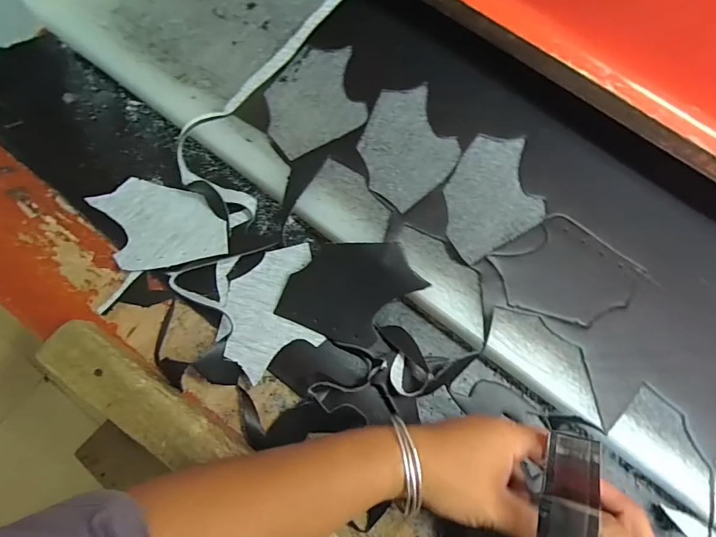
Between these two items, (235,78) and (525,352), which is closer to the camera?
(525,352)

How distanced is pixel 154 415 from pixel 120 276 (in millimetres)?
148

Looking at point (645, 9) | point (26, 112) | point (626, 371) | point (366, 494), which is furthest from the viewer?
point (26, 112)

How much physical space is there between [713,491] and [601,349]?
0.142m

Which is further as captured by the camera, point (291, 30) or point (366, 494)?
point (291, 30)

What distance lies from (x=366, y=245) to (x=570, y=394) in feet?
0.749

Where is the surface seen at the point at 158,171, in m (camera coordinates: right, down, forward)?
(-0.216, -0.105, 0.443)

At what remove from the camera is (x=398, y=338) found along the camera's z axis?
40.4 centimetres

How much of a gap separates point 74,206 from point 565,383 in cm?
49.3

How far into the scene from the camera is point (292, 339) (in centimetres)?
39.3

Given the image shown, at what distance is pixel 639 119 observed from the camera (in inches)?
15.11

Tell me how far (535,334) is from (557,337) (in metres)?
0.021

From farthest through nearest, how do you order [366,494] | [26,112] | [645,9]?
[26,112]
[645,9]
[366,494]

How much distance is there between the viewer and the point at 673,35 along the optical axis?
12.94 inches

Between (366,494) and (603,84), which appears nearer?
(366,494)

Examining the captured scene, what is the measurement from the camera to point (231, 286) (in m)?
0.402

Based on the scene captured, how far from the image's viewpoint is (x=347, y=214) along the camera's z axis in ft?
1.322

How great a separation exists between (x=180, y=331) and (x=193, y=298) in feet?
0.105

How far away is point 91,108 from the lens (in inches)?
17.45

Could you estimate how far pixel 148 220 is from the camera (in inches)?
16.10

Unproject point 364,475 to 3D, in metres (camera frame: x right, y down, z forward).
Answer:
(0.004, 0.133, 0.264)

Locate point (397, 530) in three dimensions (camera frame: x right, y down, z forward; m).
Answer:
(0.034, 0.222, 0.346)

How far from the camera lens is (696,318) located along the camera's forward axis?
393 millimetres
